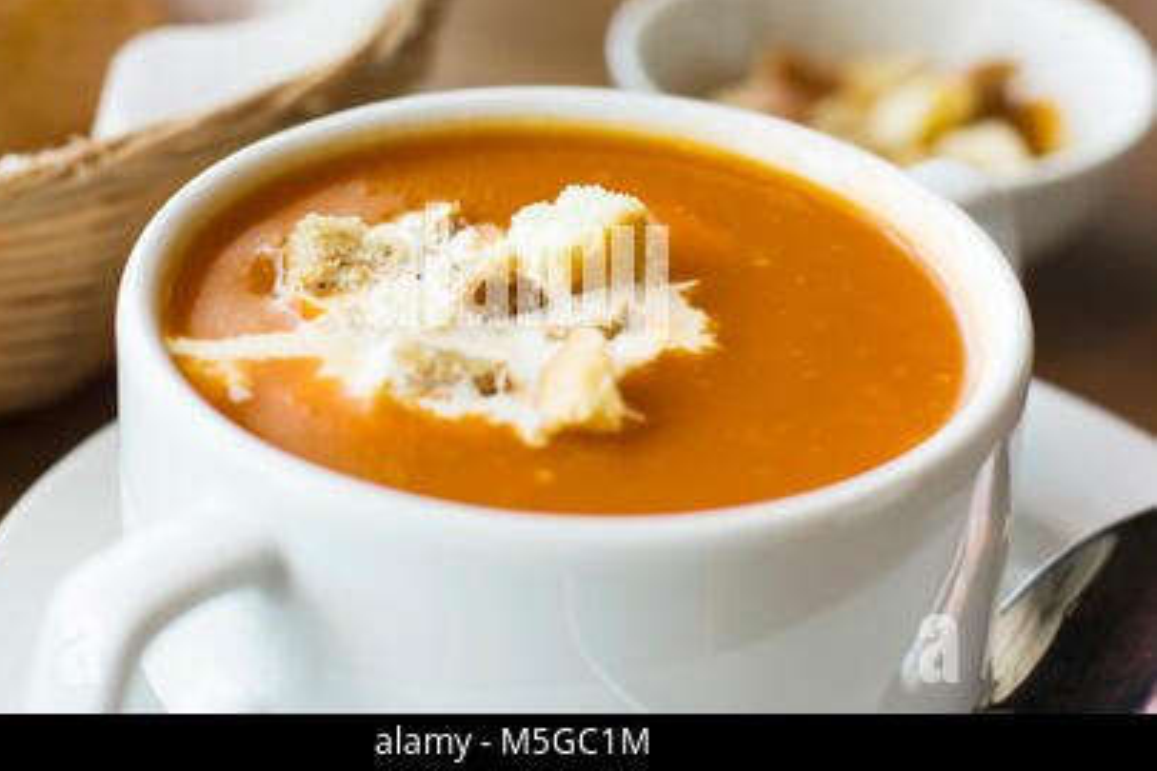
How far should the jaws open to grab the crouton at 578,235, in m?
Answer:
approx. 0.018 meters
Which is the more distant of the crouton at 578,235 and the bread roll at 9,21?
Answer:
the bread roll
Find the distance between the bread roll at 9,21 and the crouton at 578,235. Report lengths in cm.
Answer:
approx. 17.2 centimeters
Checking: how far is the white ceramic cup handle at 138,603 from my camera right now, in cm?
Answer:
approx. 28.0 centimeters
